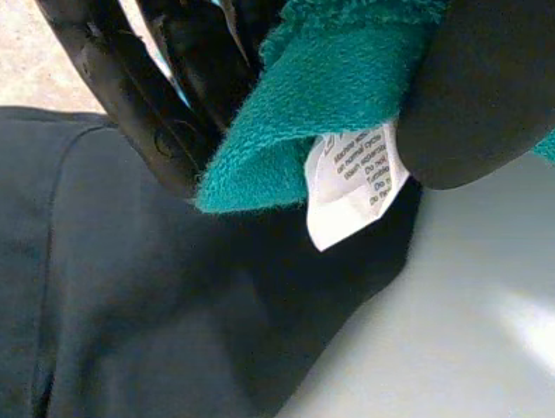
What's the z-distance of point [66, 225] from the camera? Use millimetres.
Looks like 200 mm.
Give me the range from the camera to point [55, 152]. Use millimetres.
Depth: 210 mm.
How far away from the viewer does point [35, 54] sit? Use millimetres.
I'd estimate 535 mm.
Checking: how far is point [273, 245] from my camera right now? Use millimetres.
187 mm.
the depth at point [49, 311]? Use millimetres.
Point [49, 311] sits about 193 mm away.
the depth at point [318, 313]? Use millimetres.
About 183 mm from the camera.
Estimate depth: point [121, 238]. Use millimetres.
195 mm or so.
